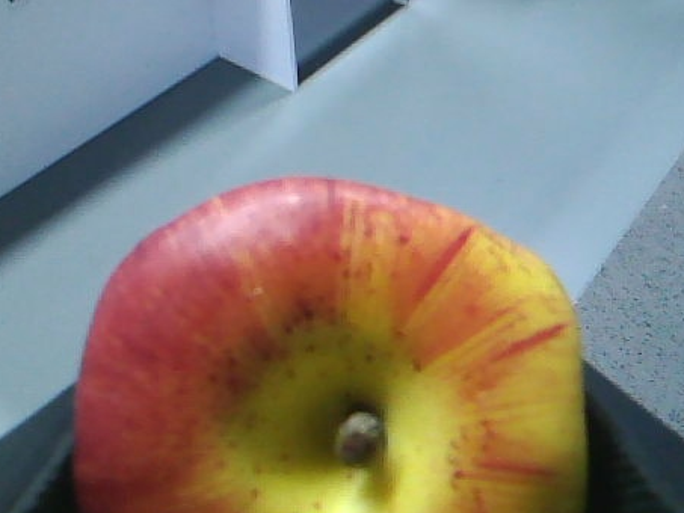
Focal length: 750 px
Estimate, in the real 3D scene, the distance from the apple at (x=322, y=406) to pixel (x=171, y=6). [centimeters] approx. 220.3 cm
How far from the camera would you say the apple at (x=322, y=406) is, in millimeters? approx. 75 mm
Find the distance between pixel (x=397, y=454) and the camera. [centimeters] approx. 7.3 cm
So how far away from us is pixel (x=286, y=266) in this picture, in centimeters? approx. 8.1 cm
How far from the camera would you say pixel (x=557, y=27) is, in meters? approx. 2.171 m
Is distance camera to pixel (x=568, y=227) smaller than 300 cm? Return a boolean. true
